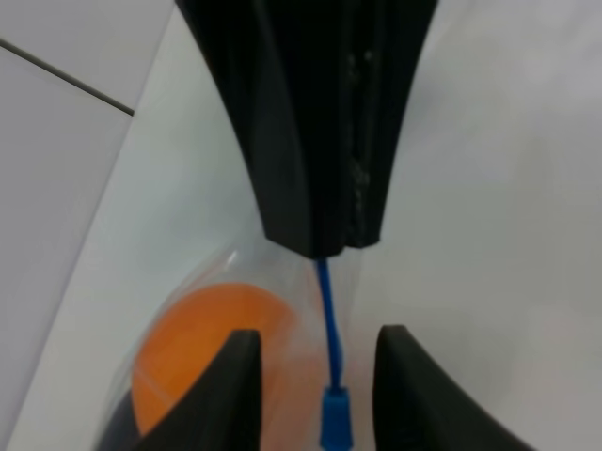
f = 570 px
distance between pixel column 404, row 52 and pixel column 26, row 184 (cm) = 41
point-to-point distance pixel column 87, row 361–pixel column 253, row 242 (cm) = 18
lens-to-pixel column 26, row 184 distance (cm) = 44
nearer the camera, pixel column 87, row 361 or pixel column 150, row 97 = pixel column 87, row 361
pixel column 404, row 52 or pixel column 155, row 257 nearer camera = pixel column 404, row 52
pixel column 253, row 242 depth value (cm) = 34
